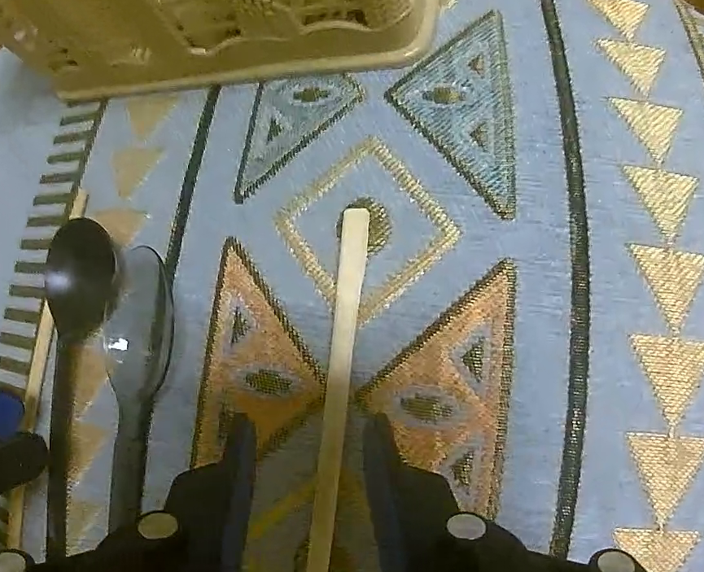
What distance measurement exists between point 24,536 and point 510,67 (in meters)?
0.254

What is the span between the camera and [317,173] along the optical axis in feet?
0.532

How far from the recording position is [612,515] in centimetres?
11.3

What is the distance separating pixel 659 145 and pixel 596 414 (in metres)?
0.090

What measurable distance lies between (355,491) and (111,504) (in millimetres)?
86

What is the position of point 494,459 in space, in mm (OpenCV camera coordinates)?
(39, 46, 126)

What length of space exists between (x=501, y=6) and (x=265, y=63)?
94 mm

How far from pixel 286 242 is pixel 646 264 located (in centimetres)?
11.2

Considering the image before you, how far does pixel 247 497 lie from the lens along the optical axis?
0.091 m

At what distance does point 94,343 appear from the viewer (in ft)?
0.538

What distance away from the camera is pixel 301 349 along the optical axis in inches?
5.77

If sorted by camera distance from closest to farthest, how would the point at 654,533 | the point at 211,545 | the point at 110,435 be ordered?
the point at 211,545 → the point at 654,533 → the point at 110,435

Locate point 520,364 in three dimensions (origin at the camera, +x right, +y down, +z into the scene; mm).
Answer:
(46, 21, 131)

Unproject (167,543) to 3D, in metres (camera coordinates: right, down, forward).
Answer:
(-0.030, 0.042, 0.071)

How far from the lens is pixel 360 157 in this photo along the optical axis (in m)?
0.161

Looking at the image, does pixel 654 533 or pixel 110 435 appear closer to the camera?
pixel 654 533

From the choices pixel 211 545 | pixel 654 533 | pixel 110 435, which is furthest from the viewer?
pixel 110 435

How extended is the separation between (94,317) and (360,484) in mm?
105

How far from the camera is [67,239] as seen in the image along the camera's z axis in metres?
0.161

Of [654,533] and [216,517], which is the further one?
[654,533]

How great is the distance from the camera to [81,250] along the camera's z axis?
0.519ft

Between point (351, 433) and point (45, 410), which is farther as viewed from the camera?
point (45, 410)

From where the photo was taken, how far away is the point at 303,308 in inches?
5.91
